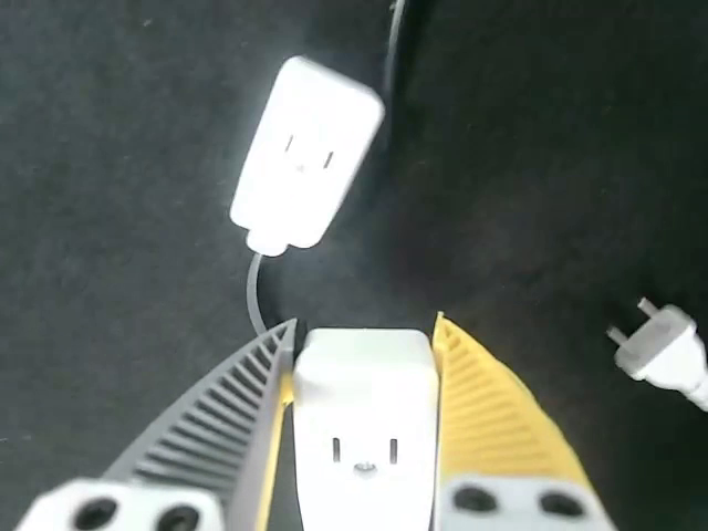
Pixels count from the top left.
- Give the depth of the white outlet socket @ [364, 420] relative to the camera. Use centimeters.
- 10.8 cm
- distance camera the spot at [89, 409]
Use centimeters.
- 19.7 cm
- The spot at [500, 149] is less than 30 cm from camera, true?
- Yes
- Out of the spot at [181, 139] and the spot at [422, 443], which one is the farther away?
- The spot at [181, 139]
